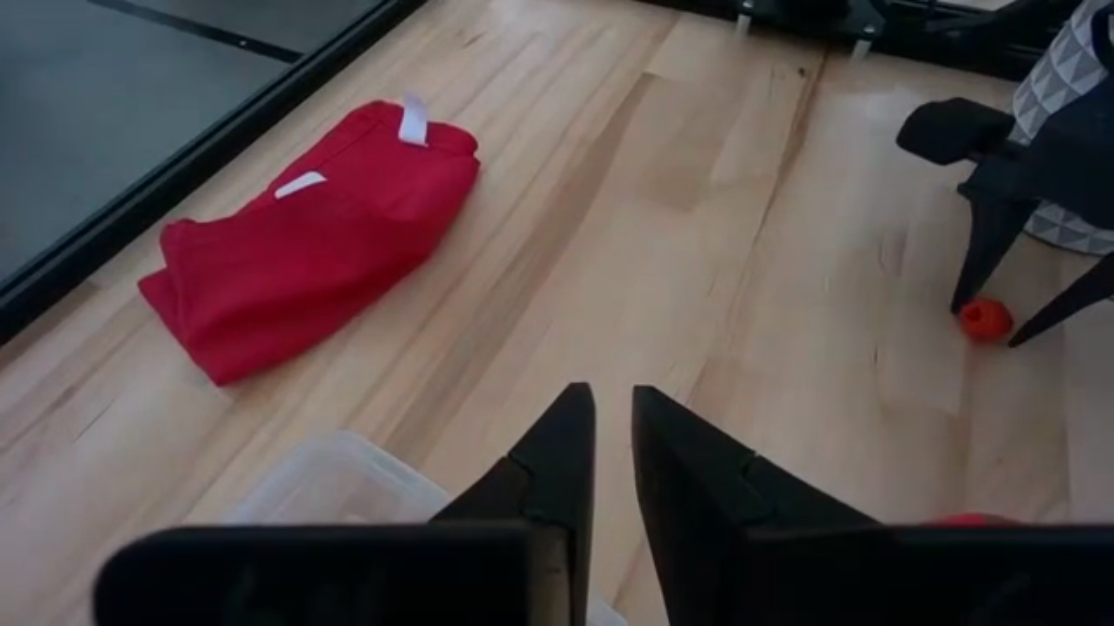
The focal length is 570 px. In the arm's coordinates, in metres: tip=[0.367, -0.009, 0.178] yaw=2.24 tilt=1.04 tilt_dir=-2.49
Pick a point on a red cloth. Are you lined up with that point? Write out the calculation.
Red cloth: at (275, 270)
Going straight down, the gripper lands at: (572, 622)
Gap right in the picture ≈ -0.169 m
Gap up in the picture ≈ 0.172 m
Picture right, in the arm's axes = (cos(yaw), sin(yaw)) = (cos(2.24), sin(2.24)) = (-0.620, 0.784)
Picture up, in the arm's axes = (-sin(yaw), cos(yaw)) = (-0.784, -0.620)
Move = gap right × picture right + gap up × picture up = -0.169 × (-0.620, 0.784) + 0.172 × (-0.784, -0.620) = (-0.030, -0.239) m
Goal = tip + move = (0.367, -0.009) + (-0.030, -0.239) = (0.337, -0.248) m
Distance to move = √((-0.030)² + (-0.239)²) = 0.241 m
Lined up (within 0.02 m)? 0.241 ≥ 0.02, so no
